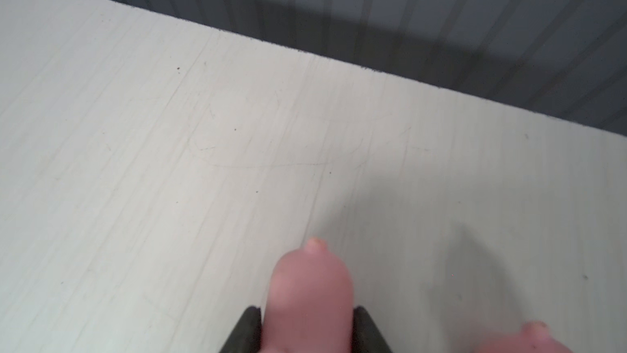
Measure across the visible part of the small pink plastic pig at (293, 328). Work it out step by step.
True size ≈ 2.6 cm
Opposite edges: (262, 332), (352, 322)
Size in pixels = √((352 − 262)² + (332 − 322)²) = 91 px
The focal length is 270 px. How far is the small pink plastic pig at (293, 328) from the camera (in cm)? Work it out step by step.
Distance = focal length × true size ÷ size in pixels = 270 × 2.6 ÷ 91 = 7.7 cm
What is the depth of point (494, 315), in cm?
10.4
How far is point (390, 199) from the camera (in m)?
0.123
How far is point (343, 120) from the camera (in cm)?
14.0
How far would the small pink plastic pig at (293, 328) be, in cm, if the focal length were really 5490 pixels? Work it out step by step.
Distance = focal length × true size ÷ size in pixels = 5490 × 2.6 ÷ 91 = 156.9 cm
